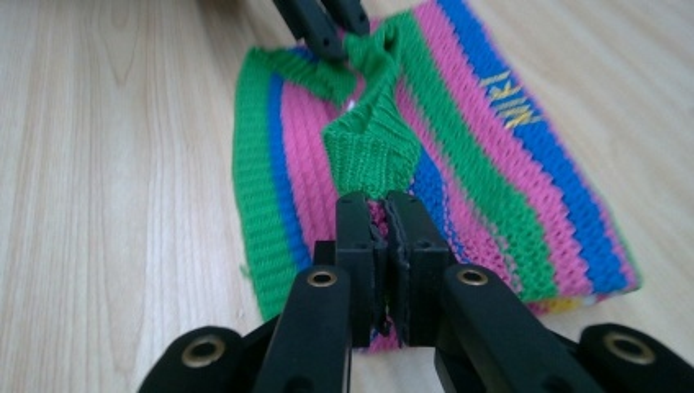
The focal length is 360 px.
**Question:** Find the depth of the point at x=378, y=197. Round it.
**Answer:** 12 centimetres

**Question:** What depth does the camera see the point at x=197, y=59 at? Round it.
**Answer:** 20 centimetres

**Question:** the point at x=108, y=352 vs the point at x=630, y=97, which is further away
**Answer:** the point at x=630, y=97

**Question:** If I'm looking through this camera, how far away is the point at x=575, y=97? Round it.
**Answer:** 20 centimetres

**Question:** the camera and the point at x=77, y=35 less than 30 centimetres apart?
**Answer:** yep

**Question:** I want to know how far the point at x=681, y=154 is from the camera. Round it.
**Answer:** 18 centimetres

